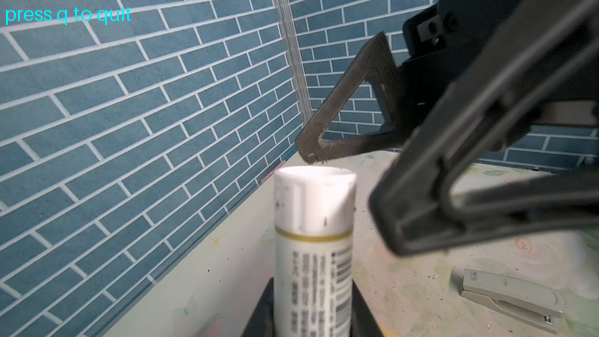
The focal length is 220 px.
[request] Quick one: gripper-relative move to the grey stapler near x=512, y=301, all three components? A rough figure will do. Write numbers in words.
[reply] Right twenty-seven centimetres, down twenty centimetres, forward twelve centimetres
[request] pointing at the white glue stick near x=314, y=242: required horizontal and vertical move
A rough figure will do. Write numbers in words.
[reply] Right zero centimetres, up four centimetres
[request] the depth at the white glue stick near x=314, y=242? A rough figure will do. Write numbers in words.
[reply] Six centimetres
